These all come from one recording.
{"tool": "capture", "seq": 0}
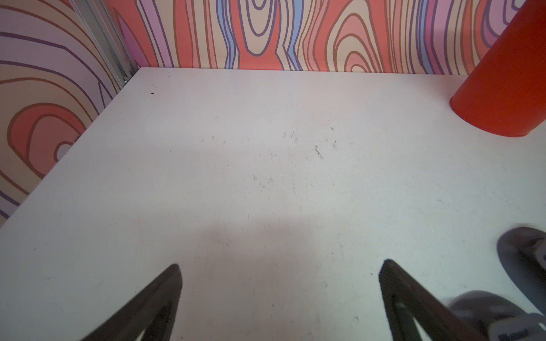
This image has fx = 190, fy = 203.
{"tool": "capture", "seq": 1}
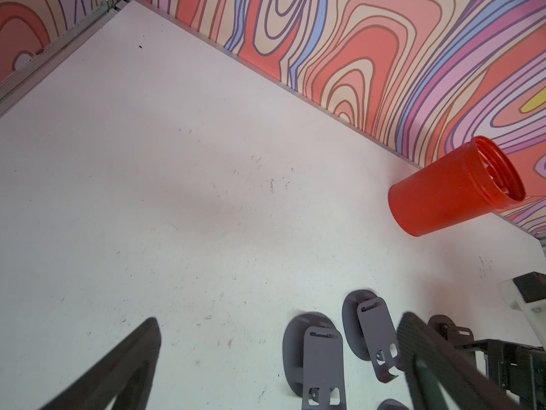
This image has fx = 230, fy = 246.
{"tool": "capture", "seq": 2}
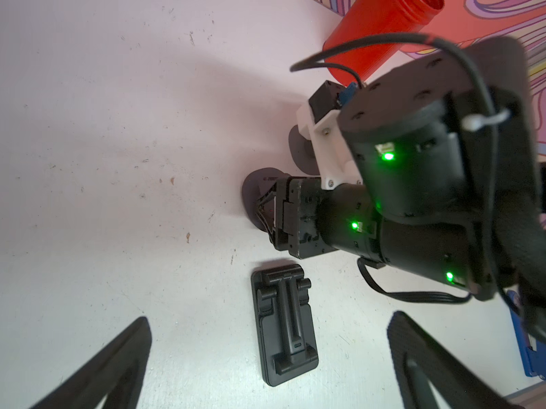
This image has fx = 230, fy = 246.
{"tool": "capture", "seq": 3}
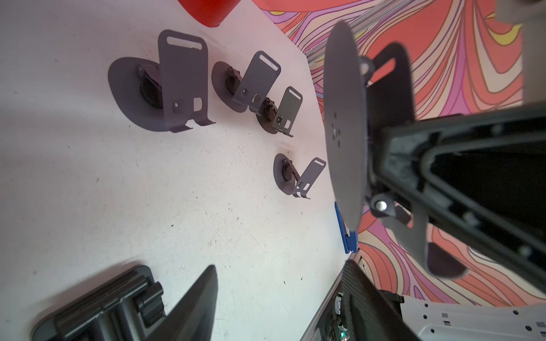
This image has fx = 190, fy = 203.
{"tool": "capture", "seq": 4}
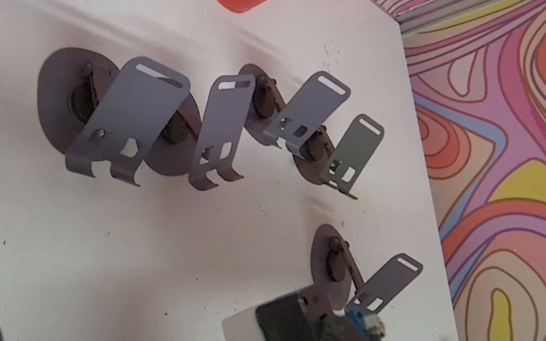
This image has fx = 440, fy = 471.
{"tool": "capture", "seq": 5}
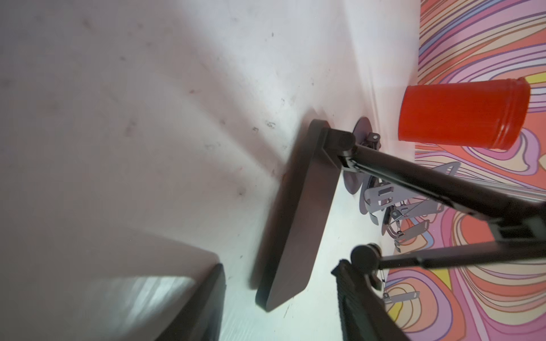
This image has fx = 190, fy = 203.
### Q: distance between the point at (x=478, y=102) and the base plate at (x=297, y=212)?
Around 38.2 cm, point to point.

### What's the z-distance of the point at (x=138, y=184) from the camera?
The depth is 6.3 cm.

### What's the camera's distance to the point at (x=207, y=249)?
It's about 8.8 cm away.

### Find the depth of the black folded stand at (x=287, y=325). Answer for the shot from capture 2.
Depth: 25.8 cm.

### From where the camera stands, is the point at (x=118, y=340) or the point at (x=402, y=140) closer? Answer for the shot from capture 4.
The point at (x=118, y=340) is closer to the camera.

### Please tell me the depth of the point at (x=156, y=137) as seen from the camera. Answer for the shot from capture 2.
It's about 26.1 cm away.

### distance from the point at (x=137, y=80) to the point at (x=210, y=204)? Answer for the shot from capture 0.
29.0 cm

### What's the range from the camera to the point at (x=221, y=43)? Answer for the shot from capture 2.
Roughly 33.5 cm.

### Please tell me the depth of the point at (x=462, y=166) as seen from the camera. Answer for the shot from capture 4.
That's 90.0 cm.

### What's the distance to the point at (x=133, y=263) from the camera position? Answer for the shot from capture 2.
Around 22.2 cm.

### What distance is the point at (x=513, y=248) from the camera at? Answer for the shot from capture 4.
Approximately 84.7 cm.

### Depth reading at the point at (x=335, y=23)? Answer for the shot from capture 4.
69.3 cm, roughly.

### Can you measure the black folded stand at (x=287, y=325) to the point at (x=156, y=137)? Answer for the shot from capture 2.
roughly 25.1 cm

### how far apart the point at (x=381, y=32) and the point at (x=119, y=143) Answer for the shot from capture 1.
About 43.6 cm apart.

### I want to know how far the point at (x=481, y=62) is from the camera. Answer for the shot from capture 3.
It's about 52.5 cm away.

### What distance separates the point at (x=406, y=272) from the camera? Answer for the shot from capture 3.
Its depth is about 63.8 cm.

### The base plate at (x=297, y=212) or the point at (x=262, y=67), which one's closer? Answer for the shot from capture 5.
Looks like the point at (x=262, y=67).

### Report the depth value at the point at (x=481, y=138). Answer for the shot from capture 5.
Depth: 31.3 cm.

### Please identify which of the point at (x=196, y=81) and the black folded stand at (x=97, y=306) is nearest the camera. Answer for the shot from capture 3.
The black folded stand at (x=97, y=306) is in front.

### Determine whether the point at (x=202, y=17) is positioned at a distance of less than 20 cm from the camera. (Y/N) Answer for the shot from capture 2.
N.

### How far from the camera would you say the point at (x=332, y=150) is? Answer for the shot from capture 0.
Somewhere near 24.7 cm.

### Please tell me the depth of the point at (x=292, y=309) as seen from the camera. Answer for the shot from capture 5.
16.5 cm or so.

